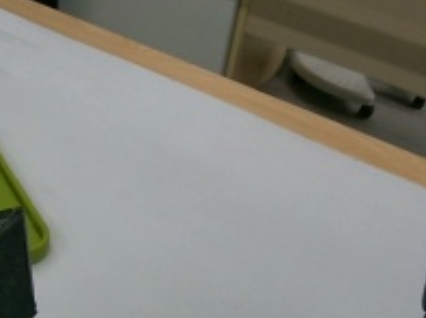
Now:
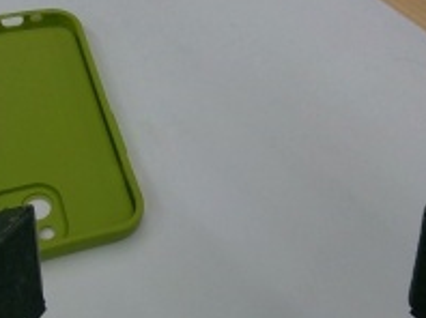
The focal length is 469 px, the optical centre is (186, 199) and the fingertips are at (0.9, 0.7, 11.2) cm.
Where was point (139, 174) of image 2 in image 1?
[45, 217]
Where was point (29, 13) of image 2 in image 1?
out of view
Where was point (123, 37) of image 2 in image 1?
[20, 135]
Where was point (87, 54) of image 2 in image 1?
out of view
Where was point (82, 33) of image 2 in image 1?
out of view
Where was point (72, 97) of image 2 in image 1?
out of view
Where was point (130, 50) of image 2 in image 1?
[26, 142]
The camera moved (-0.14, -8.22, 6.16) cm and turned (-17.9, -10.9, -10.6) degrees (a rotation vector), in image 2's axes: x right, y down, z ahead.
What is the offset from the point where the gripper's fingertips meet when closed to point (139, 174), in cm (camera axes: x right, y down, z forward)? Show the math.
In image 1: (45, 217)
Lens distortion: small
With the camera's turn undone = (45, 217) rotated by (17.9, 10.9, 10.6) degrees = (147, 51)
Shift in y = 51 - 174 = -123 px
Pixels from centre = 51 - 199 = -148 px
Depth = (focal length * move down - pixels from centre * move ahead) / shift = (469 * (-8.22) - (-148) * 6.16) / (-123) = (-3855.18 - (-911.68)) / (-123) = -2943.5 / (-123) = 23.9 cm
Right of the camera = (x - centre x) * depth / focal length = (139 - 186) * 23.9 / 469 = -2.4 cm
Down from the camera = (y - centre y) * depth / focal length = (174 - 199) * 23.9 / 469 = -1.3 cm
Offset = (right, down, depth) - fingertips = (-2.4, -1.3, 23.9) - (0.9, 0.7, 11.2) = (-3.3, -2.0, 12.7) cm
If I closed now, would that point be between the fingertips? no
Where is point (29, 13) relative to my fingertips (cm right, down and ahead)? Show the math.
In image 1: out of view, so can't triangulate
Estimated depth ~ 27.7 cm
Right of the camera = (x - centre x) * depth / focal length = (29 - 186) * 27.7 / 469 = -9.3 cm
Down from the camera = (y - centre y) * depth / focal length = (13 - 199) * 27.7 / 469 = -11.0 cm
Offset = (right, down, depth) - fingertips = (-9.3, -11.0, 27.7) - (0.9, 0.7, 11.2) = (-10.2, -11.7, 16.5) cm
If I closed now, would that point be between the fingertips? no
